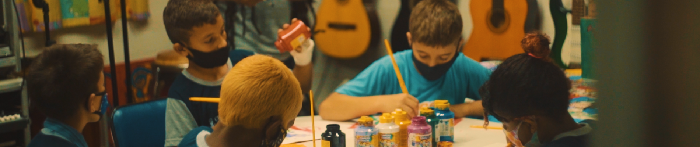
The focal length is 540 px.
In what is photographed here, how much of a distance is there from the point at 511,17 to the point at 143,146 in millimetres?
1704

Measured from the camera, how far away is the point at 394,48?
286 centimetres

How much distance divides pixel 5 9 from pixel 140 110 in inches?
26.7

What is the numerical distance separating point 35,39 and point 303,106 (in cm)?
127

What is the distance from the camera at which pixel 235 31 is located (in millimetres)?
2652

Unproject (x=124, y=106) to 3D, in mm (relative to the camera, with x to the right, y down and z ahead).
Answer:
(-912, 132, 2176)

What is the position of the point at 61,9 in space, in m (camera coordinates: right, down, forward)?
(-1.25, -0.28, 2.34)

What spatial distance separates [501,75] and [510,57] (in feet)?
0.57

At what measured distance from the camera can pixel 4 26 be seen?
7.14 ft

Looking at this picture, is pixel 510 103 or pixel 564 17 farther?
pixel 564 17

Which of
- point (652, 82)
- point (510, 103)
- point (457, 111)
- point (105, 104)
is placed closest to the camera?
point (652, 82)

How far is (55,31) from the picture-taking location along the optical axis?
7.52 ft

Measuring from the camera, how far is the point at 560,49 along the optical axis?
2.28 m

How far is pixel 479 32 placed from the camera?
2617mm

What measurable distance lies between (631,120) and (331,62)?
2.57 m

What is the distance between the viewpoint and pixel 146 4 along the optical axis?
2469 millimetres

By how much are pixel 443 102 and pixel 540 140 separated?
475 millimetres

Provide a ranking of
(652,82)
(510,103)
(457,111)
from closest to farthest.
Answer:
(652,82) < (510,103) < (457,111)

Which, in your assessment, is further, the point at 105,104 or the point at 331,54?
the point at 331,54

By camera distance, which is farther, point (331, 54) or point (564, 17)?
point (331, 54)

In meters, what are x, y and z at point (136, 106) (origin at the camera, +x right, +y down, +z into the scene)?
(-0.87, 0.14, 2.21)

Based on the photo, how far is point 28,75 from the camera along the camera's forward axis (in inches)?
83.4

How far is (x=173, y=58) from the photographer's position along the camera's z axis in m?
2.47
